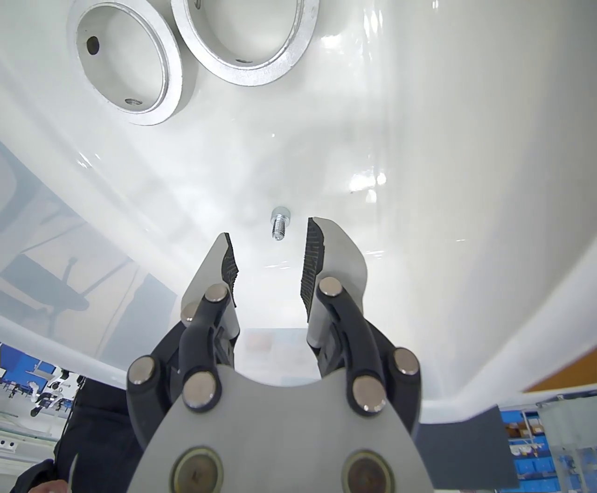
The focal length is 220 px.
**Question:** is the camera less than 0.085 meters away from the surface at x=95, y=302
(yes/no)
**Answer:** no

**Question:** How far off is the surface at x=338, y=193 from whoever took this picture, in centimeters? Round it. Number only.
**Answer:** 13

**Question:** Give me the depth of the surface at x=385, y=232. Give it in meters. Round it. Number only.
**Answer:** 0.15

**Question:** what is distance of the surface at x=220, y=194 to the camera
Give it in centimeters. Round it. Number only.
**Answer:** 14

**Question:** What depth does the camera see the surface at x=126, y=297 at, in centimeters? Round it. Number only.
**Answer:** 18

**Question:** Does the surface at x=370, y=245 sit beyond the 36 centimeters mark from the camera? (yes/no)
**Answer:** no

